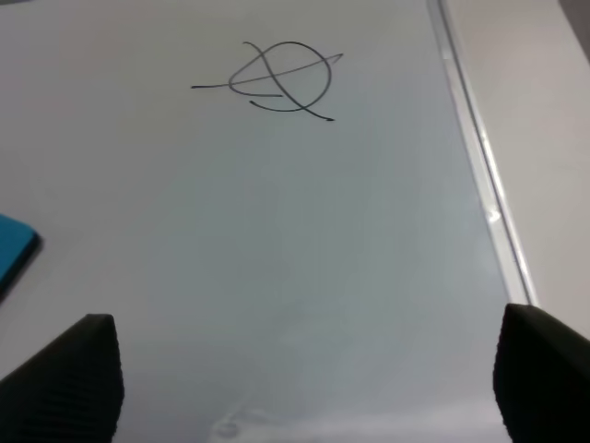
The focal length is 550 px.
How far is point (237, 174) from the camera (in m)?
0.471
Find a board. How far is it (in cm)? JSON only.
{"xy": [323, 277], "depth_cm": 40.6}
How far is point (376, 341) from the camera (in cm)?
37.2
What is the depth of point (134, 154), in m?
0.499
